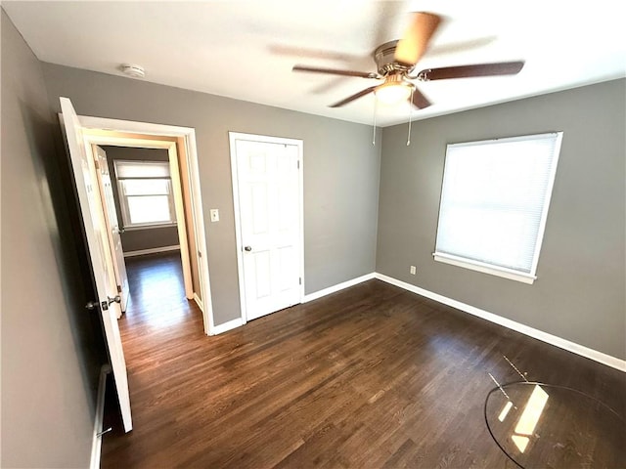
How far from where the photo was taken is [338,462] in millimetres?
1457

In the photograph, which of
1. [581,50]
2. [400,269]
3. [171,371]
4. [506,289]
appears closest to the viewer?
[581,50]

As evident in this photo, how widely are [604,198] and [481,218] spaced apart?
3.02 ft

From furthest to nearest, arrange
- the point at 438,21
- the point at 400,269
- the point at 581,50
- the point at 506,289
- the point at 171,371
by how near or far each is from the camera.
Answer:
the point at 400,269 > the point at 506,289 > the point at 171,371 > the point at 581,50 > the point at 438,21

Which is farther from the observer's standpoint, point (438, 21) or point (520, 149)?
point (520, 149)

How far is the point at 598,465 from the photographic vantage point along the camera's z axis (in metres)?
1.43

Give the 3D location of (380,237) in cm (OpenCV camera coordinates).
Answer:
(108, 6, 404)

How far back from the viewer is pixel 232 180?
252 centimetres

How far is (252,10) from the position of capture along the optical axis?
1.18 metres

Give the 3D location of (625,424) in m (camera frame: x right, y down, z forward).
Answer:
(2.08, 1.27, 1.66)

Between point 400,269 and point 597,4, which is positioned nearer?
point 597,4

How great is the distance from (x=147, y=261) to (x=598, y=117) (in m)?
6.87

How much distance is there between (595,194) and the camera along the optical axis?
6.98ft

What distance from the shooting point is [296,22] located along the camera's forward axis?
1.28 m

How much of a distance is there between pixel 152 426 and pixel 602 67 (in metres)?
3.99

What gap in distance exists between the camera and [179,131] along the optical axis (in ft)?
7.09

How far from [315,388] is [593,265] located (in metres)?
2.64

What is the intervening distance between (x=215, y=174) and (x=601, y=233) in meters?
3.47

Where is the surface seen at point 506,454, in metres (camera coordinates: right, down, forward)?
(1.15, 1.32, 1.49)

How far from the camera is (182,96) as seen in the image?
214 cm

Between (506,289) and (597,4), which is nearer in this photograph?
(597,4)

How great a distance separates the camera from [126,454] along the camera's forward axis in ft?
4.93

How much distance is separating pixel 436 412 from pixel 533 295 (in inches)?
67.8
